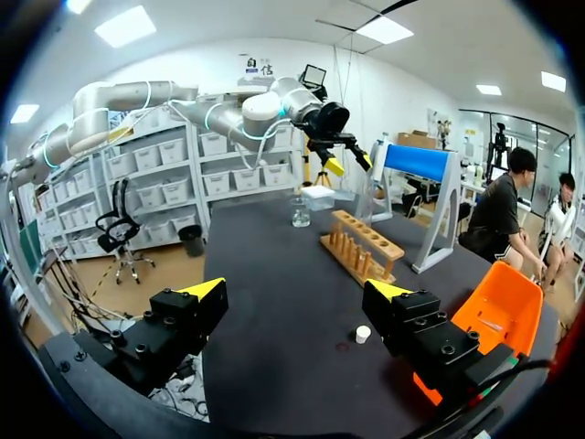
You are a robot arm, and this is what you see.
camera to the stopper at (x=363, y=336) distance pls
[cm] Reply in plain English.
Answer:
The depth of the stopper at (x=363, y=336) is 22.6 cm.
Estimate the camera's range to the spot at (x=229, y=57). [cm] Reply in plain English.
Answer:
The estimated depth of the spot at (x=229, y=57) from the camera is 180.3 cm.
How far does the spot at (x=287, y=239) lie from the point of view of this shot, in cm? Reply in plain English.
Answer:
The camera sees the spot at (x=287, y=239) at a depth of 56.9 cm.
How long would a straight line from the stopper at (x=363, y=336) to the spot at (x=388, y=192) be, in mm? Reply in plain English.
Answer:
The segment joining the stopper at (x=363, y=336) and the spot at (x=388, y=192) has a length of 513 mm.
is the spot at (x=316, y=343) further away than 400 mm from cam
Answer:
no
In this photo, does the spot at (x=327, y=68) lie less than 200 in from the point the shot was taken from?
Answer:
yes
